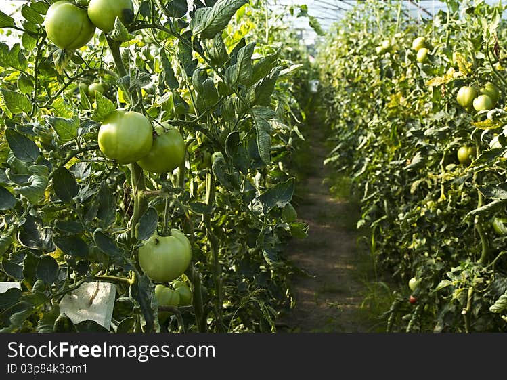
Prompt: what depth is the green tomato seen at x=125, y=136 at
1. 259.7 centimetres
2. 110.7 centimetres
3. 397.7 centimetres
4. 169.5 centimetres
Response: 2. 110.7 centimetres

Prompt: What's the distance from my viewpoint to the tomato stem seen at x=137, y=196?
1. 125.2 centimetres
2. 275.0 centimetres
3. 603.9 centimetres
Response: 1. 125.2 centimetres

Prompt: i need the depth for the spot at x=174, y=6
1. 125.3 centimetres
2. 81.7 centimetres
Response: 1. 125.3 centimetres

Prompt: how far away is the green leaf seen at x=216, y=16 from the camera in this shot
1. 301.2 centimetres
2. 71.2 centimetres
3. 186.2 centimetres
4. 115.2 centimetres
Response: 4. 115.2 centimetres

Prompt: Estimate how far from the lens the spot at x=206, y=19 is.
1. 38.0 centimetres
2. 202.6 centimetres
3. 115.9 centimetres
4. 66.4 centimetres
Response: 3. 115.9 centimetres

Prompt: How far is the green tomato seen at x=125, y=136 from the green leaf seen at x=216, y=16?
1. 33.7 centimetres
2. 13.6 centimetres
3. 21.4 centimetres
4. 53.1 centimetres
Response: 3. 21.4 centimetres

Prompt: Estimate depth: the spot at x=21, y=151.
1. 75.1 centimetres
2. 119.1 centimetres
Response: 2. 119.1 centimetres

